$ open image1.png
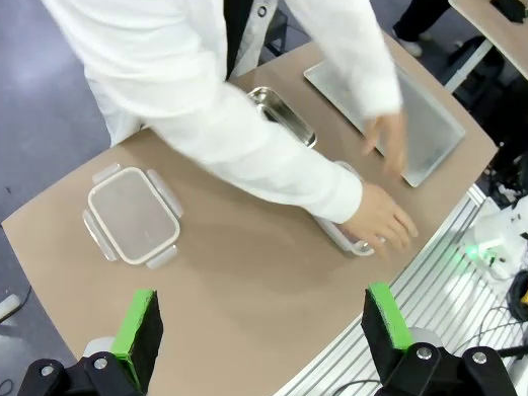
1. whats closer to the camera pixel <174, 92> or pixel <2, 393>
Pixel <174, 92>.
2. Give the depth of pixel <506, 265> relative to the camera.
About 916 millimetres.
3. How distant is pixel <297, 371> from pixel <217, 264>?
About 257 millimetres.
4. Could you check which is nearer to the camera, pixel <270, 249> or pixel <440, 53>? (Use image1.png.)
Pixel <270, 249>.
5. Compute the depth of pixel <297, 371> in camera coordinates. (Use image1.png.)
About 634 millimetres.
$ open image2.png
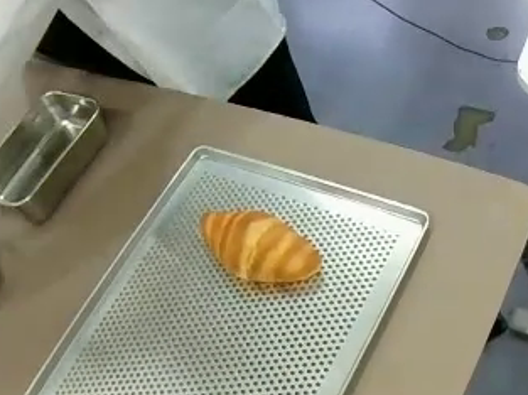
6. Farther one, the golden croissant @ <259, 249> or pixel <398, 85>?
Pixel <398, 85>.
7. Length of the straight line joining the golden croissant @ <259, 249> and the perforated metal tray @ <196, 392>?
About 154 millimetres.
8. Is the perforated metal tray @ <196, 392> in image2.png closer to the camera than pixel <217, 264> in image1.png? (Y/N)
Y.
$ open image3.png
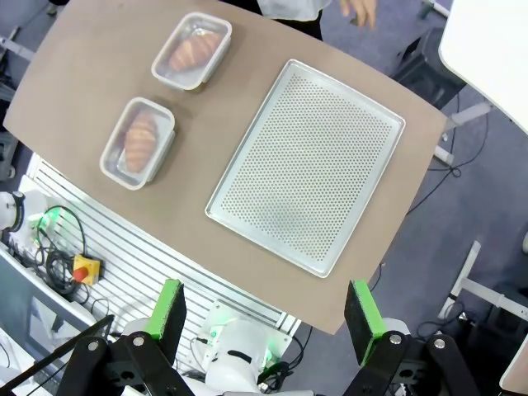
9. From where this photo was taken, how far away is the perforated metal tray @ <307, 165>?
About 643 millimetres.
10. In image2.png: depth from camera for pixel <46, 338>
About 658 millimetres.
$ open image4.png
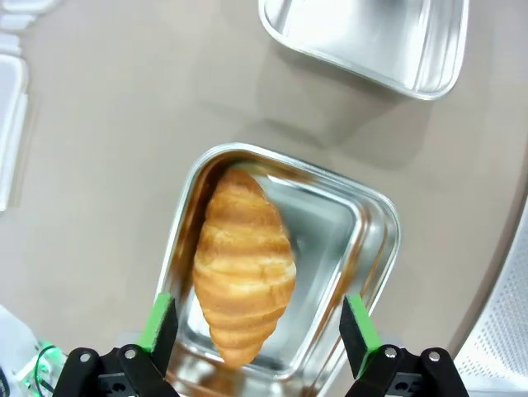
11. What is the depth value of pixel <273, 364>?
About 232 millimetres.
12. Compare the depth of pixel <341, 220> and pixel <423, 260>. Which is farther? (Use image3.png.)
Pixel <423, 260>.
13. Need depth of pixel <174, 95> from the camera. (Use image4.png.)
About 207 millimetres.
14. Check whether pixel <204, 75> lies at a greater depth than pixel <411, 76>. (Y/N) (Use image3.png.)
N.
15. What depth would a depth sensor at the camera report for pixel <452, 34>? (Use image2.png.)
About 2099 millimetres.
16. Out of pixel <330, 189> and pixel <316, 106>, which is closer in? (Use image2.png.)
Pixel <330, 189>.
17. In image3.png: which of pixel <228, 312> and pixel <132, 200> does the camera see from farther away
Pixel <228, 312>.
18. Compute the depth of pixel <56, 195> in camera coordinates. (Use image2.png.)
About 763 millimetres.
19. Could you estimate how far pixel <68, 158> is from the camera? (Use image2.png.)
About 757 millimetres.
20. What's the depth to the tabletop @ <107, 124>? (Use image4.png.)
About 215 millimetres.
